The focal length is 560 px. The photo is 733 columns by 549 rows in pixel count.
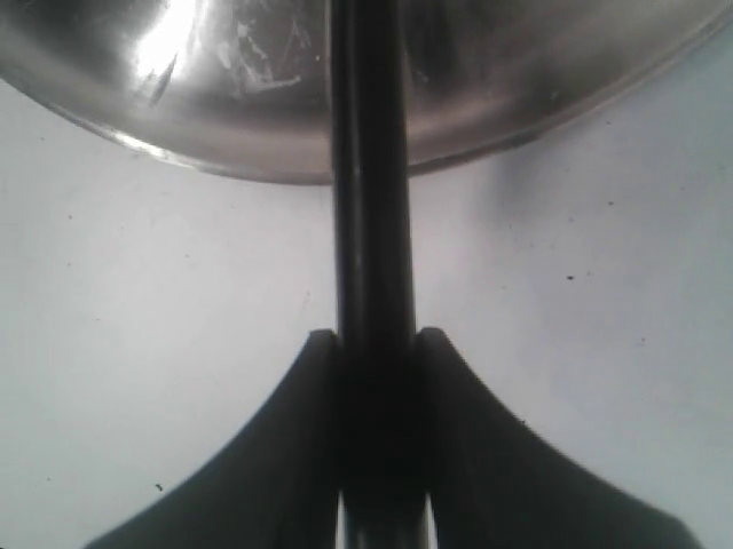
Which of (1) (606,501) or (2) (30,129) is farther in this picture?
(2) (30,129)

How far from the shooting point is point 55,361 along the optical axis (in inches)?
8.03

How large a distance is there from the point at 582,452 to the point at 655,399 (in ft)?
0.09

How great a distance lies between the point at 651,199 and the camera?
0.15 meters

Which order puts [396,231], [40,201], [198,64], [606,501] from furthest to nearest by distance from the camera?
1. [40,201]
2. [198,64]
3. [396,231]
4. [606,501]

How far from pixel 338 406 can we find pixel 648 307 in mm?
100

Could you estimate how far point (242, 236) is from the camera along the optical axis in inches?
6.86

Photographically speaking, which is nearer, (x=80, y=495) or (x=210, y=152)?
(x=210, y=152)

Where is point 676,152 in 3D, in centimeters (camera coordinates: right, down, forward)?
(7.8, -2.4, 14.3)

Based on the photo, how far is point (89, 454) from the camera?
0.705ft

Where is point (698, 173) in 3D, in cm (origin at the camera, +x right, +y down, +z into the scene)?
(8.4, -1.9, 14.4)

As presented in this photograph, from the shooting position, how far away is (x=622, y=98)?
142mm

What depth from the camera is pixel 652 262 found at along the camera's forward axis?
15.3 centimetres

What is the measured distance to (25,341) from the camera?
8.02 inches

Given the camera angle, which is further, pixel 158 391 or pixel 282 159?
pixel 158 391

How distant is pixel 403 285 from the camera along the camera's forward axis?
0.11 m

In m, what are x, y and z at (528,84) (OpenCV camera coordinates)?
(0.040, -0.040, 0.139)

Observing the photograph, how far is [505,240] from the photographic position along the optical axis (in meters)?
0.16

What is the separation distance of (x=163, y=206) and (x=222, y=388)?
2.57 inches

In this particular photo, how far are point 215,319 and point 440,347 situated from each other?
3.98 inches

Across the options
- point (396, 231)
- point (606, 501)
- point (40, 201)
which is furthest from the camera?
point (40, 201)

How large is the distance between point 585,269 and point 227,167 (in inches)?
4.01

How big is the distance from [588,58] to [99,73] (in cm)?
12.1
